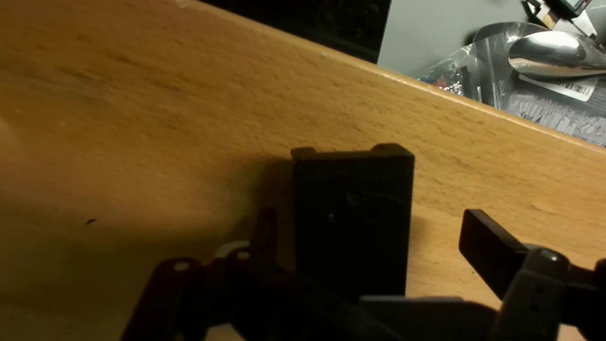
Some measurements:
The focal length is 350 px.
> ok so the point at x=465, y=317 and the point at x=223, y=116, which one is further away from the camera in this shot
The point at x=223, y=116.
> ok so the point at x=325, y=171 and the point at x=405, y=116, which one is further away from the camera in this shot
The point at x=405, y=116.
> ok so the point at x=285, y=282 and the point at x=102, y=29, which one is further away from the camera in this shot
The point at x=102, y=29.
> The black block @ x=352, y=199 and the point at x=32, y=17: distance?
~15.4 centimetres.
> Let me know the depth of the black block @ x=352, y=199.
~14.7 centimetres.
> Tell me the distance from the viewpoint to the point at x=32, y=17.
~14.5 centimetres.
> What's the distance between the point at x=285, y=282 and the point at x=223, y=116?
~9.4 centimetres.
